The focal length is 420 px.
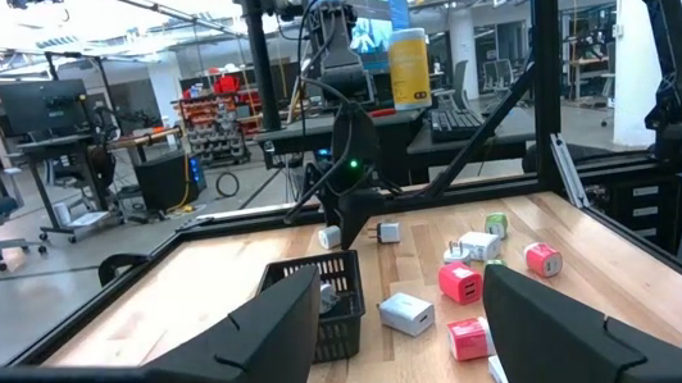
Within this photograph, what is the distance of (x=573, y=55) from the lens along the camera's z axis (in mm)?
4111

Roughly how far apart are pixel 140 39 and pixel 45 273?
2.697m

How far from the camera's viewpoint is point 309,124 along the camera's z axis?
1.106 m

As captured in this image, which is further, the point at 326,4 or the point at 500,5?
the point at 500,5

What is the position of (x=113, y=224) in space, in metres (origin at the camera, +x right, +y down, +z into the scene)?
(-1.995, 0.298, 3.753)

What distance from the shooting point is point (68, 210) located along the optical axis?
12.397 ft

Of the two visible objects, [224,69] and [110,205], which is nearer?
[110,205]

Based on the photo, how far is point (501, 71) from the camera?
4.028m

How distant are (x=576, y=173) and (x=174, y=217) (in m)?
3.486

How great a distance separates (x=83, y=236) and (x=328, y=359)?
12.521ft

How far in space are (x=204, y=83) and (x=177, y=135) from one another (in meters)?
0.638

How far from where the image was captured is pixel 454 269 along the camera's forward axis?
46.2 centimetres

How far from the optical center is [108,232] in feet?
11.701

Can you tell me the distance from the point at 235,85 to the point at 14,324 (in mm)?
3044

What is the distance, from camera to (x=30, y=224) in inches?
148.69

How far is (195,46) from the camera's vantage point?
4.608 meters

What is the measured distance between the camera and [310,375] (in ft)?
1.244

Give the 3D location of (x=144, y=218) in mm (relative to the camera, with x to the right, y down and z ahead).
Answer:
(-1701, 238, 3695)

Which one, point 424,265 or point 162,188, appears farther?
point 162,188

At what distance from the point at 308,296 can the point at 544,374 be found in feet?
0.161

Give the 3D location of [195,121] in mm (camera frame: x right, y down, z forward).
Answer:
(-1552, -752, 4585)

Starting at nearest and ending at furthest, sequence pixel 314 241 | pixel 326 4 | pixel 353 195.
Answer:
pixel 353 195 < pixel 326 4 < pixel 314 241

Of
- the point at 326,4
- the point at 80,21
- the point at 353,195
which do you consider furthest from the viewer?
the point at 80,21
